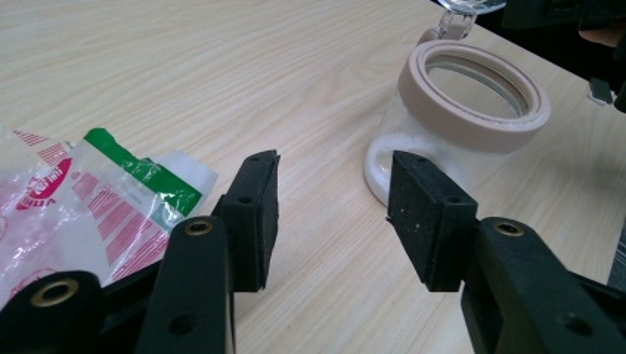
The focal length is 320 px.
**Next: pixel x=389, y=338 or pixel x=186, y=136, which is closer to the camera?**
Pixel x=389, y=338.

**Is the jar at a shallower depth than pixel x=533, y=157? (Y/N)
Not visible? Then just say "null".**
Y.

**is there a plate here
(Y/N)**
N.

